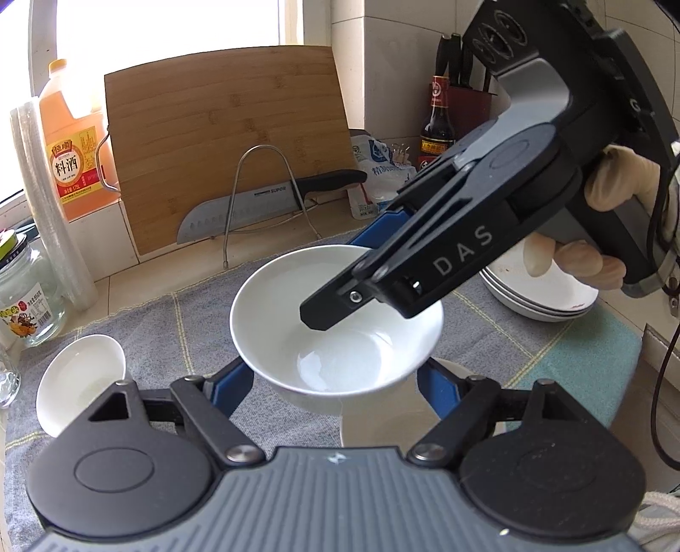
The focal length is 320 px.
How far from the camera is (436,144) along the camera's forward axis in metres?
0.502

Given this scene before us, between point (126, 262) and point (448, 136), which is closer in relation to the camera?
point (126, 262)

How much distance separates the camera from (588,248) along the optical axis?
4.65 inches

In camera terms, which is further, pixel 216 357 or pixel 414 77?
pixel 414 77

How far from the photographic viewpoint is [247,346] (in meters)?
0.148

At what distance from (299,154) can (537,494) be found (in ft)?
1.543

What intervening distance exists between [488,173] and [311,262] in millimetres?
128

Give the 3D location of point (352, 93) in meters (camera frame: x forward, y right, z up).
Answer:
(0.521, 0.032, 0.362)

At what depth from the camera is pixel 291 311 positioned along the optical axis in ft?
0.624

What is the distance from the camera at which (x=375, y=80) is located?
1.612 ft

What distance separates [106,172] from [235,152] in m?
0.195

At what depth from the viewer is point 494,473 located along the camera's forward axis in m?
0.047

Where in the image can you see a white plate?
(383, 429)

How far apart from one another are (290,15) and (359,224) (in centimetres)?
45.7

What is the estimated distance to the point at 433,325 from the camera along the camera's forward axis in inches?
5.97

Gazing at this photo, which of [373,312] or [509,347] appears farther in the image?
[509,347]

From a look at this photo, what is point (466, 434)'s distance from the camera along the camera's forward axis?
0.215 feet

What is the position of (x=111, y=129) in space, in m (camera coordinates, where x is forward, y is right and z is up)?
(0.284, -0.278, 0.192)
